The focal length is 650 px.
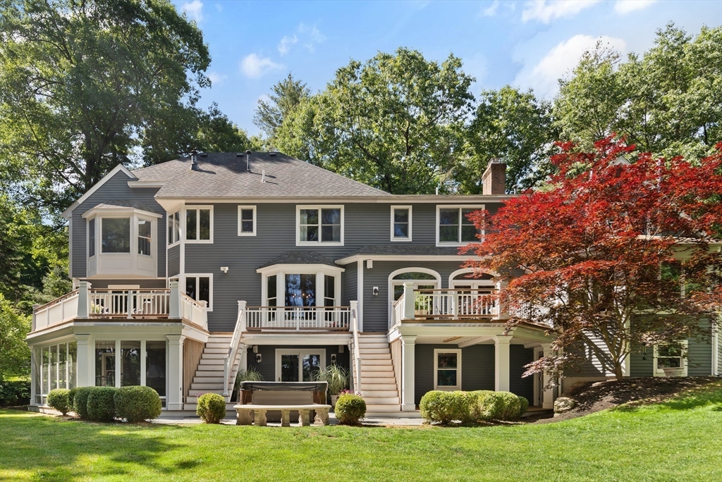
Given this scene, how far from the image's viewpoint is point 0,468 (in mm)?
9438

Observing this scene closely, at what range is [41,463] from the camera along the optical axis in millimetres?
9758

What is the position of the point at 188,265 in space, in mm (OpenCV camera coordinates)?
(-6106, 862, 23000)

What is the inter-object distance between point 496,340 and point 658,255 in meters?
4.70

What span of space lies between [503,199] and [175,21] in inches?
954

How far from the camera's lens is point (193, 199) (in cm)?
2253

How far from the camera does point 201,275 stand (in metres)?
23.0

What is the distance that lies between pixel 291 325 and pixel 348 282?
277cm

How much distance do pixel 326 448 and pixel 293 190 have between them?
45.0 feet

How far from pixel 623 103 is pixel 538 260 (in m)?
18.9

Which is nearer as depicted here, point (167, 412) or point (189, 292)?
point (167, 412)

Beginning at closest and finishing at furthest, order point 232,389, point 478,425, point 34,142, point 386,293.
point 478,425 → point 232,389 → point 386,293 → point 34,142

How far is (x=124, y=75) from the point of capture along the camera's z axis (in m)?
35.7

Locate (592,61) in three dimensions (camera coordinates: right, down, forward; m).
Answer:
(12.87, -9.97, 36.09)

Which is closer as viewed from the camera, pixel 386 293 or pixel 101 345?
pixel 101 345

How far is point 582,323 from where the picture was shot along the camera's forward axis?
16062 millimetres

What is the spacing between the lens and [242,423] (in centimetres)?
1445

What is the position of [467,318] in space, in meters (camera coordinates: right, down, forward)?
(2.93, 2.12, 17.81)

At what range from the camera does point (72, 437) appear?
11.9m

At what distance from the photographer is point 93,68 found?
3431cm

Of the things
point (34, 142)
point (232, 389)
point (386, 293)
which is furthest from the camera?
point (34, 142)

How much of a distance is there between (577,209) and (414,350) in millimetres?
6270

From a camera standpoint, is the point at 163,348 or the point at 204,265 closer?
the point at 163,348
